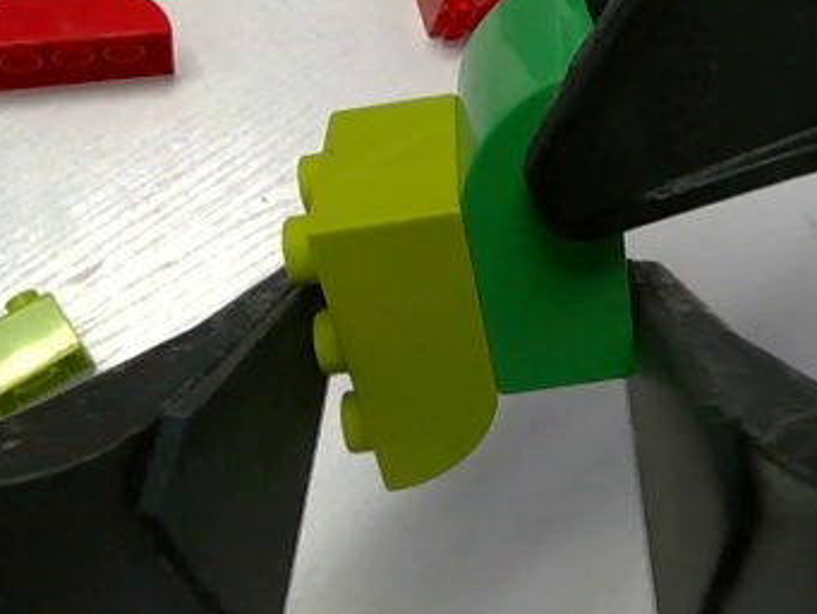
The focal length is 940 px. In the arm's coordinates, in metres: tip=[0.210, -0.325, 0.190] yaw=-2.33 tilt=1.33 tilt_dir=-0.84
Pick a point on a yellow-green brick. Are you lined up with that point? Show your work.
Yellow-green brick: at (379, 238)
Going straight down, the gripper lands at: (475, 280)
Offset right in the image: about -0.020 m
Offset up in the image: about -0.007 m, after correcting for the viewing angle (in raw pixels, the point is above the landing spot)
Image right, in the arm's axes = (cos(yaw), sin(yaw)) = (cos(-2.33), sin(-2.33)) = (-0.688, -0.725)
Image up, in the arm's axes = (-sin(yaw), cos(yaw)) = (0.725, -0.688)
Move = offset right * image right + offset up * image up = -0.020 * (-0.688, -0.725) + (-0.007) * (0.725, -0.688) = (0.009, 0.019) m
Goal = tip + move = (0.210, -0.325) + (0.009, 0.019) = (0.219, -0.306) m
Length of the move = sqrt(0.009^2 + 0.019^2) = 0.021 m
Lined up (within 0.02 m)? 0.021 >= 0.02, so no
